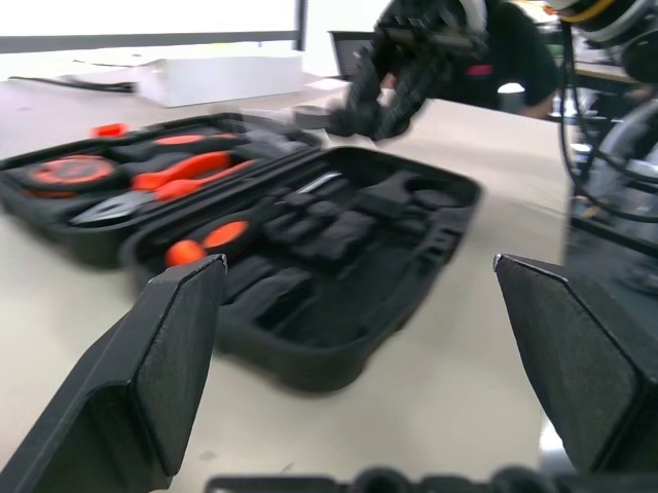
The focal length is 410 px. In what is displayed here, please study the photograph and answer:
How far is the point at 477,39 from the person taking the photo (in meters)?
0.25

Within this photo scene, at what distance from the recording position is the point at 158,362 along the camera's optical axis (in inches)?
2.55

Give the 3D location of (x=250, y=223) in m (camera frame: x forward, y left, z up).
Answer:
(0.243, 0.046, 0.016)

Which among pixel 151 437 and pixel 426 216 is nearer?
pixel 151 437

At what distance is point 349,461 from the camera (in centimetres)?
14.5

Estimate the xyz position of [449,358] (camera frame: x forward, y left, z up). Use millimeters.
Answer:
(194, -58, -52)

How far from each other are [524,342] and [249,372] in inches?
4.75

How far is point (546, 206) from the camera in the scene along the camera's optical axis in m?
0.37

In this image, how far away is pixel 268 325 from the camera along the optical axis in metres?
0.18

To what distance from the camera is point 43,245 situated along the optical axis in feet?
0.79

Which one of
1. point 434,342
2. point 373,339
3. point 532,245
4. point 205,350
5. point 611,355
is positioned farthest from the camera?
point 532,245

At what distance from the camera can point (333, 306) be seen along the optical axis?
0.20m

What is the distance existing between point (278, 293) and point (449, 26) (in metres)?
0.20

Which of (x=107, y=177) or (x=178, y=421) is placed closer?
(x=178, y=421)

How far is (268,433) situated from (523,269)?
0.360ft

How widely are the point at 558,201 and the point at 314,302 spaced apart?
11.74 inches

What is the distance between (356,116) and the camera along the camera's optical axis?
0.29 metres

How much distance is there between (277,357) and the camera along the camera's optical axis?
0.15m

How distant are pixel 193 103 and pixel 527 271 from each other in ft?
1.89

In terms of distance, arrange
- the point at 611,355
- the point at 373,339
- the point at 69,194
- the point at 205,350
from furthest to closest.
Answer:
the point at 69,194 > the point at 373,339 > the point at 205,350 > the point at 611,355

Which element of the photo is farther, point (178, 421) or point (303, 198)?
point (303, 198)

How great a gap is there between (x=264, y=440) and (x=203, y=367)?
7.7cm

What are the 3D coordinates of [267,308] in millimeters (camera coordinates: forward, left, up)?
(180, 27, -26)
